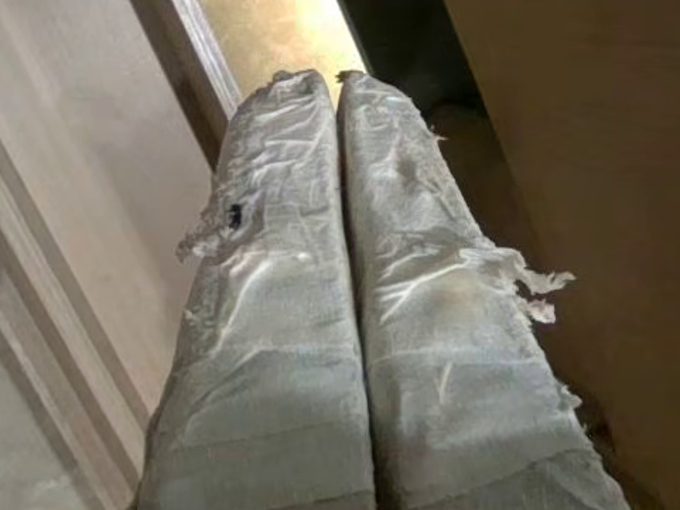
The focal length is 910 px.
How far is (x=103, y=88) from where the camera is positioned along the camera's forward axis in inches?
26.34

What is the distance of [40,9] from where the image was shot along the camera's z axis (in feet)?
2.081

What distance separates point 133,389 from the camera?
2.454 feet

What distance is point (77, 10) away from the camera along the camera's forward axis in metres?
0.644

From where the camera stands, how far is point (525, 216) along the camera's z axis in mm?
675

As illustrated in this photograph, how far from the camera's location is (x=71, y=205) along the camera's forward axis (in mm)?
693
